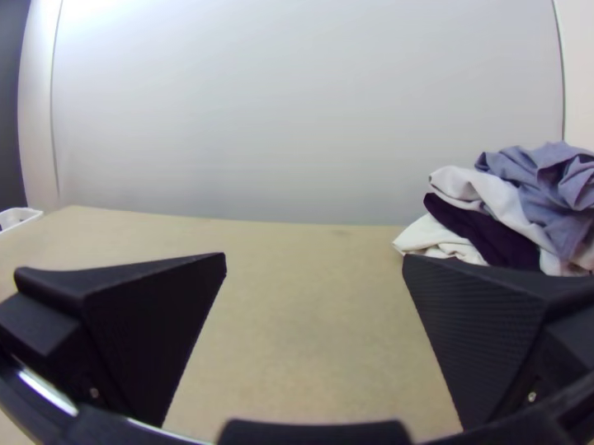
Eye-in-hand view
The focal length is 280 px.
Query: Range to the spot at (275, 130)?
a) 539.3cm
b) 133.1cm
c) 66.2cm
d) 268.0cm
Result: c) 66.2cm
Query: Measured from the camera, is the spot at (356, 60) farther than the spot at (148, 81)?
a) No
b) Yes
Result: a) No
Query: Kindly provide the distance between the spot at (148, 81) and the spot at (305, 259).
a) 33.4cm
b) 70.6cm
Result: b) 70.6cm
Query: Camera distance of the spot at (432, 212)?
a) 75.7cm
b) 37.9cm
c) 151.1cm
Result: b) 37.9cm
Query: Compute the depth of the spot at (305, 259) in camera coordinates.
a) 29.6cm
b) 44.6cm
Result: b) 44.6cm
Query: How far apart are the spot at (275, 130) and the spot at (432, 212) in real space, point to point?
a) 43.2cm
b) 71.3cm
c) 117.7cm
Result: a) 43.2cm
Query: How far is the spot at (356, 60) to the spot at (288, 320)?
a) 35.2cm
b) 56.1cm
Result: b) 56.1cm
Query: The spot at (288, 320) is how far from the camera?
a) 8.7cm
b) 16.3cm
c) 30.8cm
Result: c) 30.8cm
